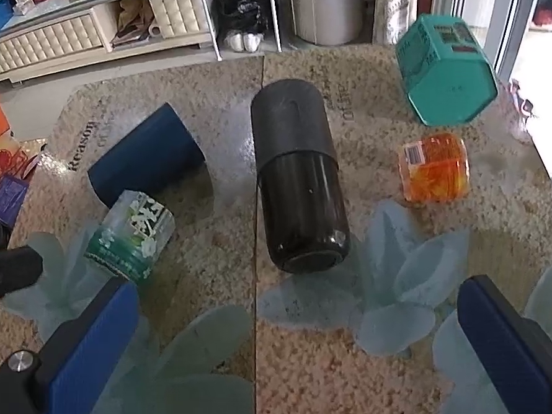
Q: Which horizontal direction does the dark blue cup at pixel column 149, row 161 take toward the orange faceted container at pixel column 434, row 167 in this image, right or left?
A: Right.
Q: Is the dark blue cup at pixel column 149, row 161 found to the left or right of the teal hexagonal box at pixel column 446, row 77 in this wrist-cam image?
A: Left.
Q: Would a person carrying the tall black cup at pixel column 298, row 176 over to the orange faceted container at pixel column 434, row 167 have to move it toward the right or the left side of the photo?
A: Right.
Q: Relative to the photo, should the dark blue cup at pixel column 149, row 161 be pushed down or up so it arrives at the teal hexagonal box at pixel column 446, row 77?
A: Up.
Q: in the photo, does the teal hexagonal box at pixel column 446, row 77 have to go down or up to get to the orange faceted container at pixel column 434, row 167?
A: Down.
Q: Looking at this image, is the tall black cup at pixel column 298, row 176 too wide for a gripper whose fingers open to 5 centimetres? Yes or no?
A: Yes.
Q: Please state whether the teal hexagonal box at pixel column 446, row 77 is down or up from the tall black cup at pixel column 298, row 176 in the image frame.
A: Up.
